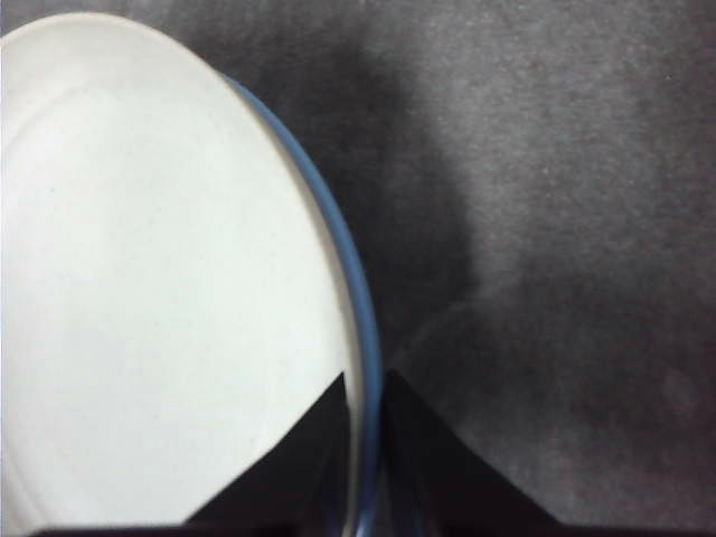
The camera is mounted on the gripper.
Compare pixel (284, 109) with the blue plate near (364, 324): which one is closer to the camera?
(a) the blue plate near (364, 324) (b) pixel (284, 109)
a
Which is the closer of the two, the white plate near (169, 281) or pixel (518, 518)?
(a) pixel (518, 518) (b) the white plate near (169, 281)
a
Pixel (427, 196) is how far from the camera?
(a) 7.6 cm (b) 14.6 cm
b
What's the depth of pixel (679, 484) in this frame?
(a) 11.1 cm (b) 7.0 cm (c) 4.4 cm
a
